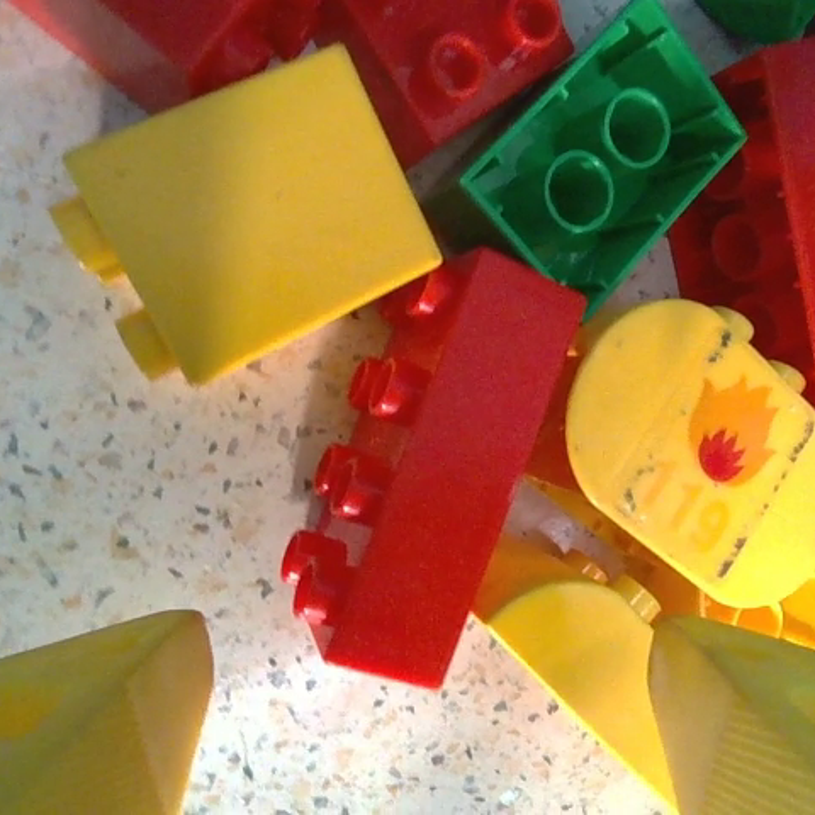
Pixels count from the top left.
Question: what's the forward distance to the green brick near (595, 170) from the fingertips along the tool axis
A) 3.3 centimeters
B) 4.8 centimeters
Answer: B) 4.8 centimeters

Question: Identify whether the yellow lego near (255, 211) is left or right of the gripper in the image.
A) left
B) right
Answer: A) left

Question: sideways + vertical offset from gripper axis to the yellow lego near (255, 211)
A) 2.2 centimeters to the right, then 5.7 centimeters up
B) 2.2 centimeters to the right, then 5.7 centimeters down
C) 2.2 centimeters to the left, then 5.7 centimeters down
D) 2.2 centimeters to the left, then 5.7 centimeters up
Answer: D) 2.2 centimeters to the left, then 5.7 centimeters up

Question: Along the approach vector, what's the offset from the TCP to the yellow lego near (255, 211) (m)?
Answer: 0.018 meters

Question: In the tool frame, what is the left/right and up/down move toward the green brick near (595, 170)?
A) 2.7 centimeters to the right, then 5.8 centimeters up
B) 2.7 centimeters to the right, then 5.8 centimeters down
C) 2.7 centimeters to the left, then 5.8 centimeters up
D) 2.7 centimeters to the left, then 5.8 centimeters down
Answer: A) 2.7 centimeters to the right, then 5.8 centimeters up

